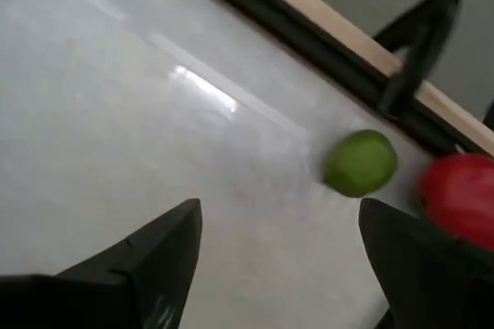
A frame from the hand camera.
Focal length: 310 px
If this photo were placed immediately to the left of another photo, would the red apple be closer to the join than to this photo's outer edge? -> yes
If the lime were slid straight up to the top edge of the photo, would it still be in the right half? -> yes
Drawing a vertical line through the red apple, how many of the lime and the red apple lie strictly to its left in the picture: one or none? -> one
